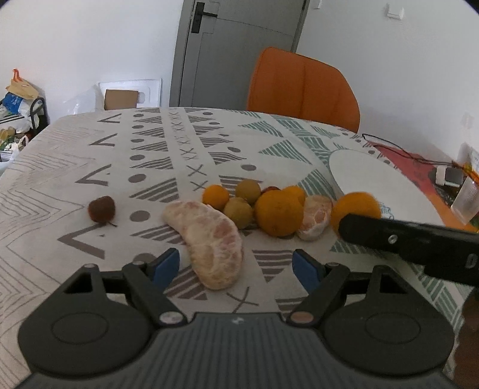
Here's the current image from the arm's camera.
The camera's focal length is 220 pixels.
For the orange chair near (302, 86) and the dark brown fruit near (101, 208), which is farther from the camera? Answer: The orange chair
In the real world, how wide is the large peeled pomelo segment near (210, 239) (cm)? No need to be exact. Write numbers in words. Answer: Four centimetres
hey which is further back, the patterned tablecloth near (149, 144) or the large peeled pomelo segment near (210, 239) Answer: The patterned tablecloth
